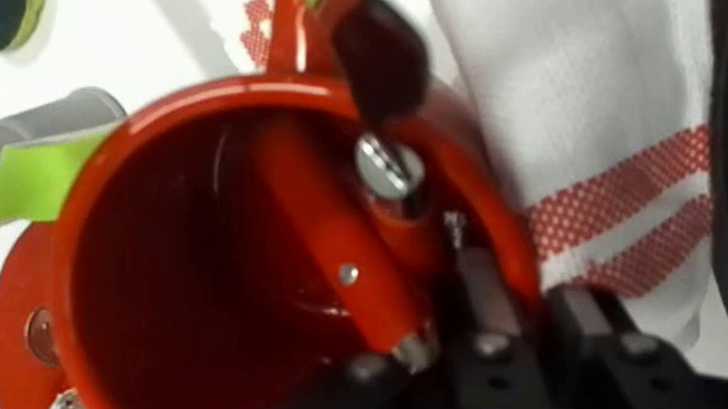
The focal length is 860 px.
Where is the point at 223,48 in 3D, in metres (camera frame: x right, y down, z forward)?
(-0.058, -0.064, 0.350)

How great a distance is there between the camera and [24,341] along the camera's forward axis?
17.26 inches

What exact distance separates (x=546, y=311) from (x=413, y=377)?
42mm

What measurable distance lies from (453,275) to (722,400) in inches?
2.20

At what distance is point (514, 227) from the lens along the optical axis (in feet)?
0.514

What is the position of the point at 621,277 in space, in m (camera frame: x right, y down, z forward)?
(0.049, 0.014, 0.165)

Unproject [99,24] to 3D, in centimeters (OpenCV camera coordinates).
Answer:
(-11.7, -8.0, 37.8)

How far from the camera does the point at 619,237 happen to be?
0.539 feet

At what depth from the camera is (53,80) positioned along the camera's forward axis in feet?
1.318

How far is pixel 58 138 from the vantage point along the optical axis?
319 mm

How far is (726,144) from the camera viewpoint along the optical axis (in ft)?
0.757

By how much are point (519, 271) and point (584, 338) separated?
0.074ft

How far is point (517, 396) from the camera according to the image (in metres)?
0.116

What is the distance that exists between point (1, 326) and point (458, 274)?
13.87 inches

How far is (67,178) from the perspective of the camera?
0.305 m

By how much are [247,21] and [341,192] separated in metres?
0.181

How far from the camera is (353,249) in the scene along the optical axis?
0.174 metres
